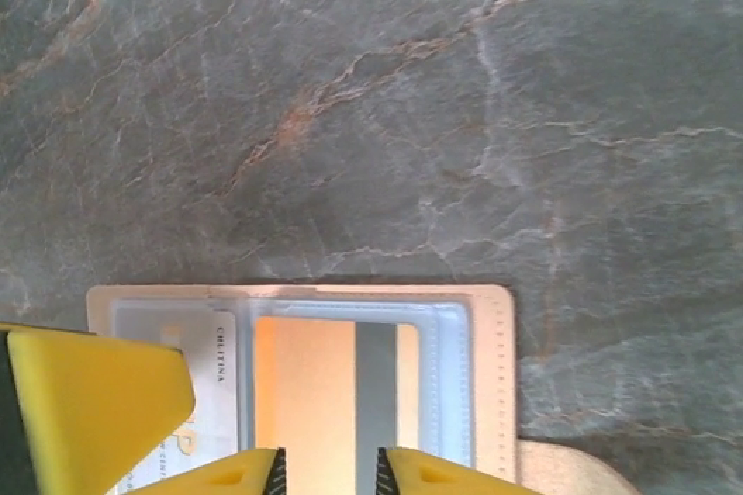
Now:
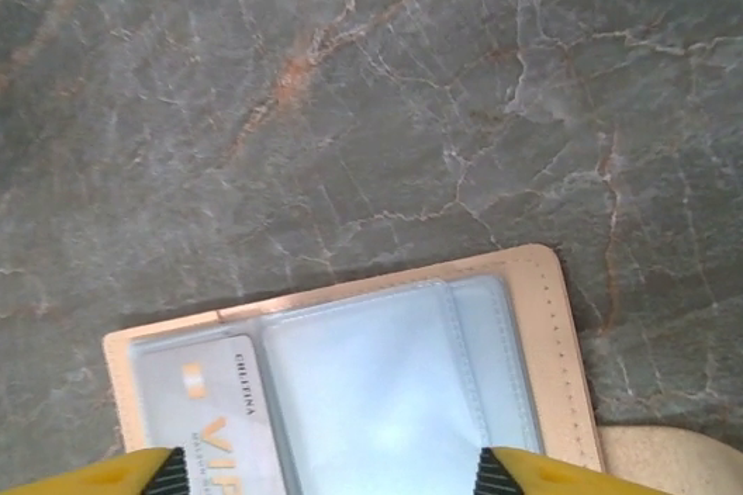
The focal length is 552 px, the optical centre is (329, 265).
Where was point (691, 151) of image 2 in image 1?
[612, 221]
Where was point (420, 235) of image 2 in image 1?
[394, 269]
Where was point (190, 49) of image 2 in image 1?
[199, 87]
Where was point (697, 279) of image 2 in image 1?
[612, 321]
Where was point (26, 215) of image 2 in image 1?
[15, 219]
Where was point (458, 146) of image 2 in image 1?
[432, 198]
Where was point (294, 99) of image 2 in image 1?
[293, 142]
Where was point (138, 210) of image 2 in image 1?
[134, 224]
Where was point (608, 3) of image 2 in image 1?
[557, 99]
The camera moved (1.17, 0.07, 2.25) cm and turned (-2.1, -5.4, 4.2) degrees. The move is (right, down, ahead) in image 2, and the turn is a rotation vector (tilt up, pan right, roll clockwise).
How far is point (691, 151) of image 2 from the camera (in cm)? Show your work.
Match in image 1: (612, 221)
Lens distortion: small
With the camera's turn undone = (612, 221) rotated by (2.1, 5.4, -4.2) degrees = (678, 174)
Shift in y = 174 - 151 = 23 px
Pixels from centre = 174 - 265 = -91 px
Depth = (focal length · move down - pixels from centre · move ahead) / shift = (552 · 0.07 - (-91) · 2.25) / 23 = (38.64 - (-204.75)) / 23 = 243.39 / 23 = 10.6 cm
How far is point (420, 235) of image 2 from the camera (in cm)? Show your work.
Match in image 1: (394, 269)
Lens distortion: small
With the camera's turn undone = (394, 269) rotated by (2.1, 5.4, -4.2) degrees = (447, 242)
Shift in x = 447 - 420 = 27 px
Pixels from centre = 447 - 329 = 118 px
Depth = (focal length · move right - pixels from centre · move ahead) / shift = (552 · 1.17 - 118 · 2.25) / 27 = (645.84 - 265.5) / 27 = 380.34 / 27 = 14.1 cm
